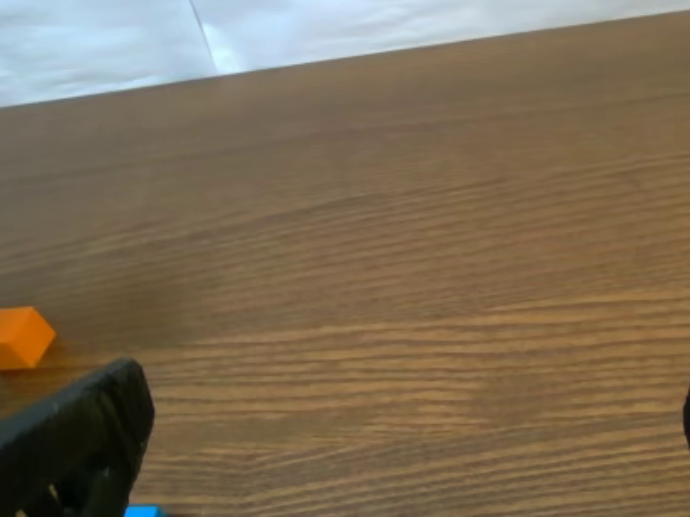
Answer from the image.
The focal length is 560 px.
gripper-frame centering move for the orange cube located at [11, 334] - Left by 237 mm, down by 136 mm
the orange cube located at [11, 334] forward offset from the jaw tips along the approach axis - 170 mm
